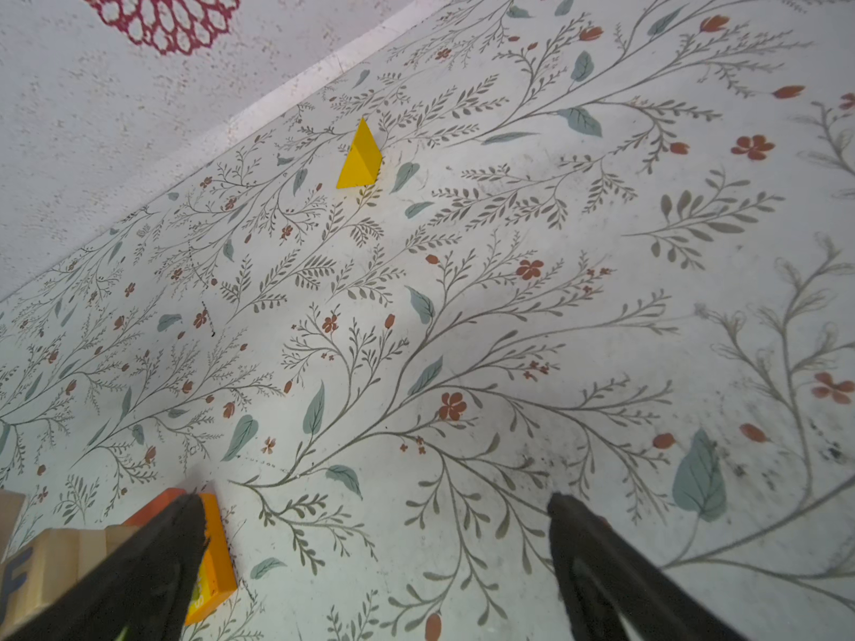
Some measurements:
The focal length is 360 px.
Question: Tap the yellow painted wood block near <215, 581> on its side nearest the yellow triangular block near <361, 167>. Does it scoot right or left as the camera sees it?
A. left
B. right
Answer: A. left

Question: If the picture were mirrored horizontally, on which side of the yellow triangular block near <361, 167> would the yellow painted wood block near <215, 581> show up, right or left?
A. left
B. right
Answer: B. right

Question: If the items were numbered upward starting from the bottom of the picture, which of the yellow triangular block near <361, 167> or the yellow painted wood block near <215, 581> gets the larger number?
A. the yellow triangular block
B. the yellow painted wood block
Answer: A. the yellow triangular block

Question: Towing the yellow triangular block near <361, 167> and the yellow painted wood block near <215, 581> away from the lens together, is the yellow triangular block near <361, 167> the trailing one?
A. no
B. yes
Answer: A. no

